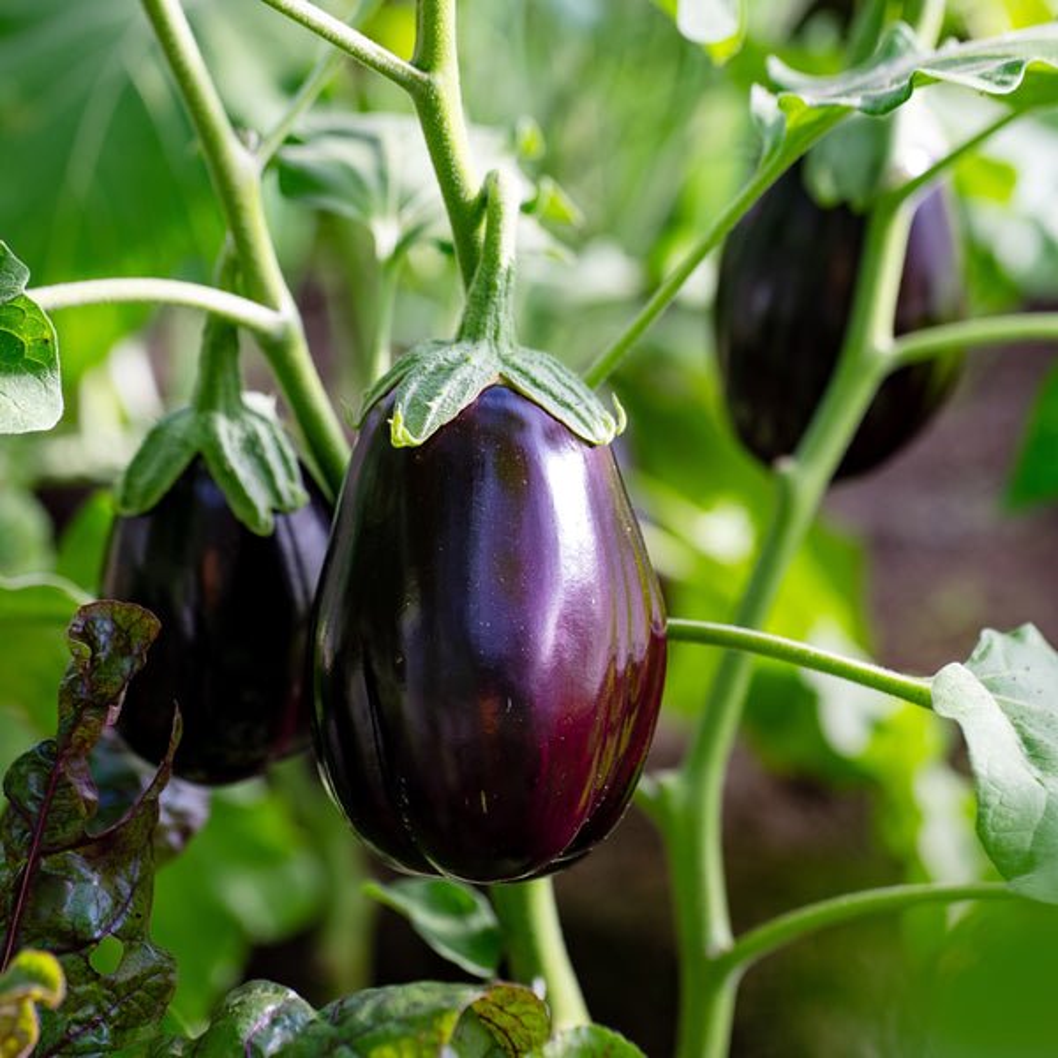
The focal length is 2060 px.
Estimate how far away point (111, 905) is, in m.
0.559
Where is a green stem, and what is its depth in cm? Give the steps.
Pixel: (854, 910)
Edge pixels: (727, 953), (1002, 882)
Size in the image = sqrt((1002 - 727)^2 + (953 - 882)^2) = 284 px
Physical size: about 9.0 cm
Depth = focal length * physical size / size in the image = 2060 * 9.0 / 284 = 65.3 cm
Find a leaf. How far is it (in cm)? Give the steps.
Pixel: (371, 1023)
Edge pixels: (152, 1044), (547, 1016)
Size in the image = sqrt((547 - 152)^2 + (1044 - 1016)^2) = 396 px
Physical size: about 10.2 cm
Depth = focal length * physical size / size in the image = 2060 * 10.2 / 396 = 53.1 cm
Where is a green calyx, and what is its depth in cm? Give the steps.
Pixel: (489, 353)
Edge pixels: (422, 441), (510, 184)
Size in the image = sqrt((510 - 422)^2 + (441 - 184)^2) = 272 px
Physical size: about 7.2 cm
Depth = focal length * physical size / size in the image = 2060 * 7.2 / 272 = 54.5 cm
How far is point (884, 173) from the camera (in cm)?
73.3
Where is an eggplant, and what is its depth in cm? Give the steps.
Pixel: (485, 646)
Edge pixels: (482, 882), (489, 388)
Size in the image = sqrt((489 - 482)^2 + (882 - 388)^2) = 494 px
Physical size: about 12.7 cm
Depth = focal length * physical size / size in the image = 2060 * 12.7 / 494 = 53.0 cm
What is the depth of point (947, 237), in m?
0.808
